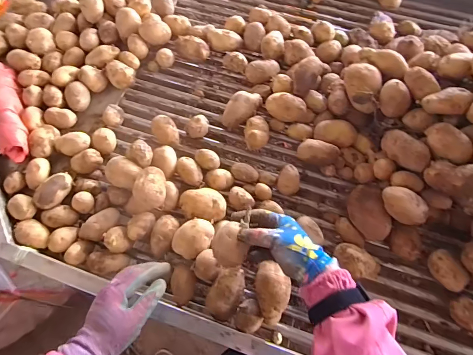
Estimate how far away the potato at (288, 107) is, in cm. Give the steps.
Edges: (265, 107), (306, 107)
Real size ≈ 9.1 cm
Apparent size = 306 - 265 = 41 px
Focal length ≈ 340 px
Distance = focal length * real size / apparent size = 340 * 9.1 / 41 = 75.5 cm
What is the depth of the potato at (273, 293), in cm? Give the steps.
Edges: (271, 260), (271, 326)
Real size ≈ 11.0 cm
Apparent size = 326 - 260 = 66 px
Distance = focal length * real size / apparent size = 340 * 11.0 / 66 = 56.7 cm
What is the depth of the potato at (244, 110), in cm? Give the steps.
Edges: (251, 93), (228, 129)
Real size ≈ 9.6 cm
Apparent size = sqrt((251 - 228)^2 + (129 - 93)^2) = 43 px
Distance = focal length * real size / apparent size = 340 * 9.6 / 43 = 75.9 cm
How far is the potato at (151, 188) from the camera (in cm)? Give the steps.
Edges: (149, 166), (149, 210)
Real size ≈ 8.3 cm
Apparent size = 210 - 166 = 44 px
Distance = focal length * real size / apparent size = 340 * 8.3 / 44 = 64.1 cm
